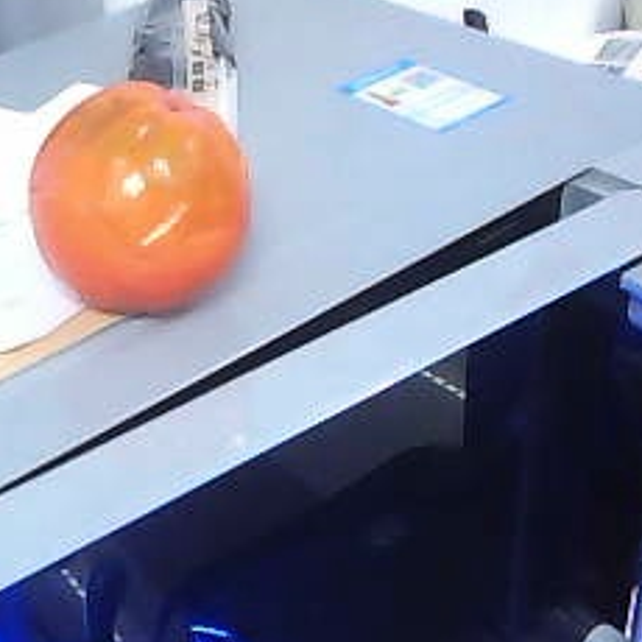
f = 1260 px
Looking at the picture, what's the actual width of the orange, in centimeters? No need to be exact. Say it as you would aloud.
Eight centimetres.
